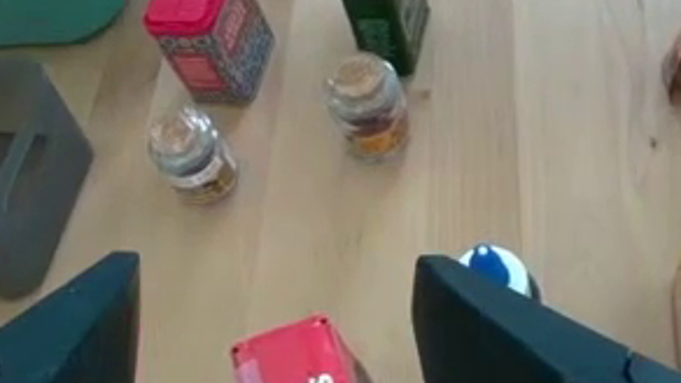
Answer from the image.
### Would you say point 103,59 sits under 50 inches away from the camera? (yes/no)
yes

### Depth to point 609,297, please. I need it in inches. Just the number.
15.0

### What's the distance to point 211,346 from the camera position, in inches? Just the number.
16.2

### How far is point 316,127 from me, looking through this camera, in inches? Just the number.
18.4

### Does point 409,274 or point 143,3 sit farther from the camera?
point 143,3

### depth from camera for point 579,89
I need it in inches. Just the number.
17.3

